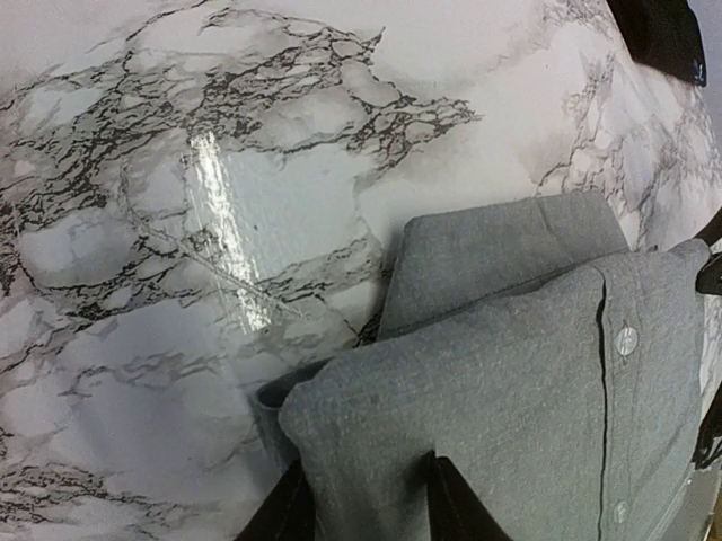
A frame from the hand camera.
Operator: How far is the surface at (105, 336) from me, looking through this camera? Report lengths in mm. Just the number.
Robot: 94
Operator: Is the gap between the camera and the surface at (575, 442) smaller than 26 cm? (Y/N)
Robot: Y
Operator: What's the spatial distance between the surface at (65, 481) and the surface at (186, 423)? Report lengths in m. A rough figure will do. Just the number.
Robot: 0.05
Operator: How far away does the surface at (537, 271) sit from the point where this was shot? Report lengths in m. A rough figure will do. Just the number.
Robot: 0.15
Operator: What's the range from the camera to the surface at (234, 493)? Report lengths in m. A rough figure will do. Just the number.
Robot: 0.11
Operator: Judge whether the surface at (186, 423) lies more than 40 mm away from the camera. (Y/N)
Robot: Y
